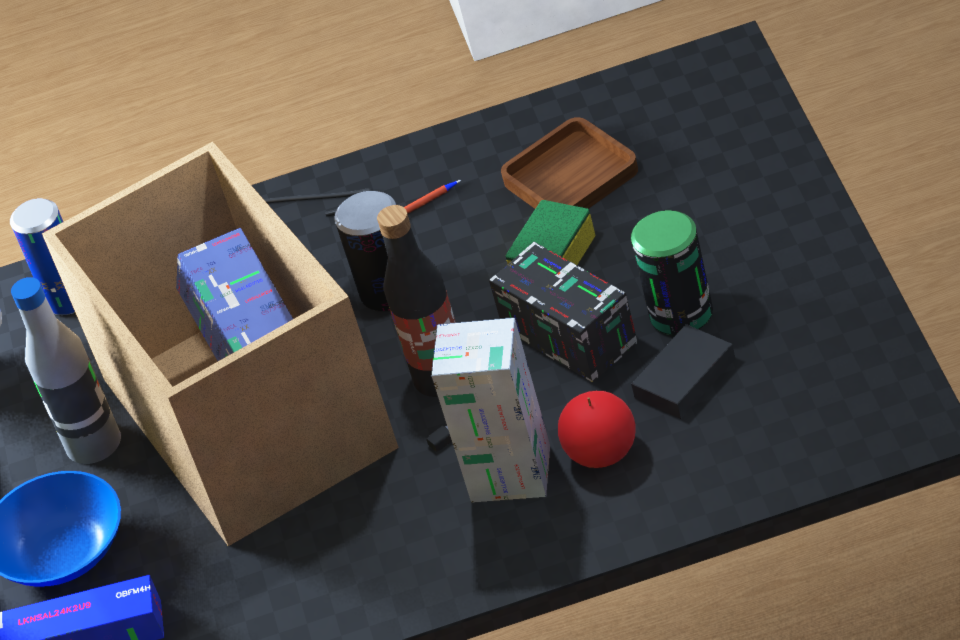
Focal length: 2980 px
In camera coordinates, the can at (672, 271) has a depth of 10 feet.
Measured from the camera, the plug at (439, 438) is 10 feet away.
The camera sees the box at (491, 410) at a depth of 9 feet.
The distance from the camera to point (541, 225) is 10 feet.
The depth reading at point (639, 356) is 10 feet.
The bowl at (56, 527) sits 10 feet from the camera.
